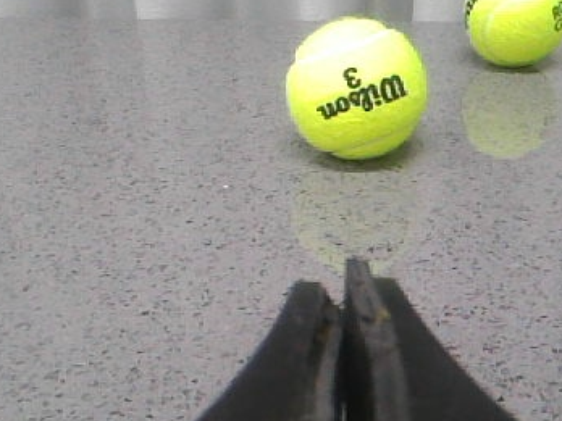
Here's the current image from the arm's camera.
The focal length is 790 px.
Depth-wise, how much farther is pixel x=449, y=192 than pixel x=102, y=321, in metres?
0.076

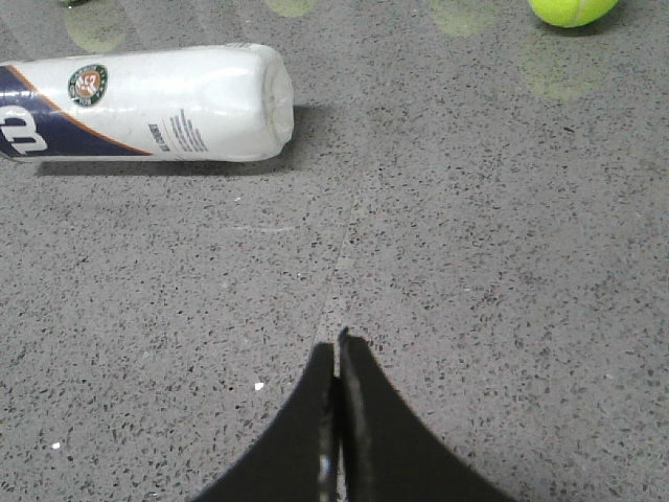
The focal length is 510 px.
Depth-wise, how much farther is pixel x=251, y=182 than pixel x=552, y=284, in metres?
0.091

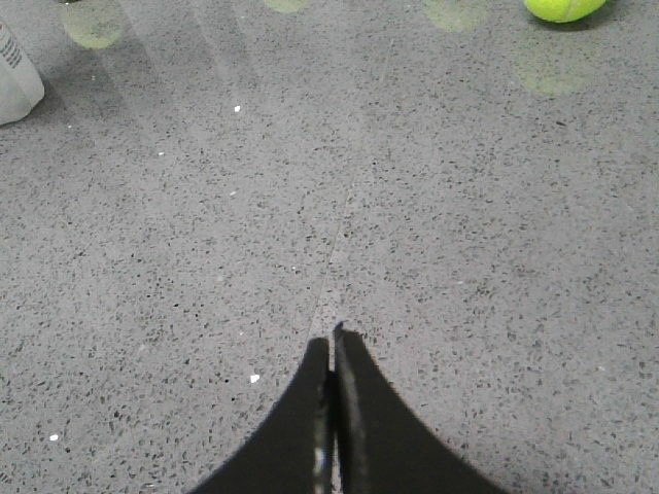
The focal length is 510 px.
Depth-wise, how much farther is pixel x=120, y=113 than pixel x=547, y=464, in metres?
0.221

